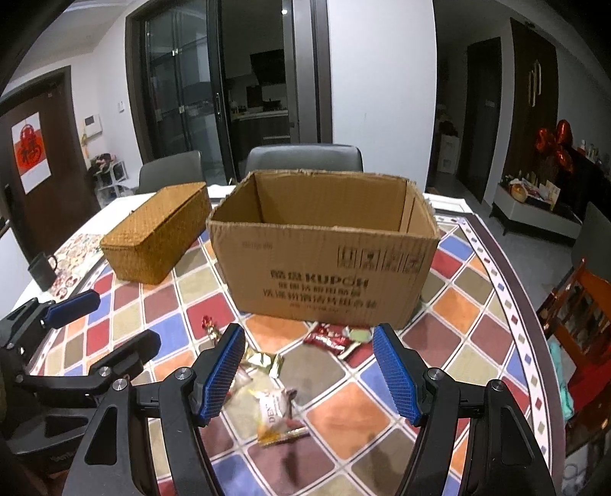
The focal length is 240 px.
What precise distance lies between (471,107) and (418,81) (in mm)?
2209

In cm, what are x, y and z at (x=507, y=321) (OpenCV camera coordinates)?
(31.3, 9.3, 26.4)

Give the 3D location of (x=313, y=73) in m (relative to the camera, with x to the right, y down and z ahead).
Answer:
(0.027, -1.108, 1.048)

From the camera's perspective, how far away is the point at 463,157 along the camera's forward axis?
99.58 inches

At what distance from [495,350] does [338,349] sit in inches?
8.94

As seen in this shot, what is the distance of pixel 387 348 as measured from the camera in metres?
0.099

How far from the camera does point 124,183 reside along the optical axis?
1498 millimetres

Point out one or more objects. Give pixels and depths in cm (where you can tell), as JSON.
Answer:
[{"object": "red packet", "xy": [330, 339], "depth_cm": 26.2}, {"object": "closed woven basket", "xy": [158, 237], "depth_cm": 35.5}, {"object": "clear packet", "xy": [275, 414]}, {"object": "open cardboard box", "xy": [325, 259], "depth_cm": 22.0}, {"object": "dark mug", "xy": [42, 269]}, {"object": "gold packet", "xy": [263, 361], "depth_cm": 25.1}]

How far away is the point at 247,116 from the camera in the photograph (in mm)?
2856

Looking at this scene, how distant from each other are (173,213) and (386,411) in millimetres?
461

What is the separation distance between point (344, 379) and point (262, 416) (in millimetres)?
100

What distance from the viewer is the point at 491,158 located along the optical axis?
1.814m

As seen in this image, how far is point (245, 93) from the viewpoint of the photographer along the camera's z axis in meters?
2.890

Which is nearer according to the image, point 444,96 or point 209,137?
point 209,137

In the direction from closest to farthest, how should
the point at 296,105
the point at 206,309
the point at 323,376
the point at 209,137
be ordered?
the point at 323,376 → the point at 206,309 → the point at 296,105 → the point at 209,137

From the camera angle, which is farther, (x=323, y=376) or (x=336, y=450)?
(x=323, y=376)

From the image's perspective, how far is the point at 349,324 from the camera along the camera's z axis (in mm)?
289

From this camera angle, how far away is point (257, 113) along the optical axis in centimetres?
291.4
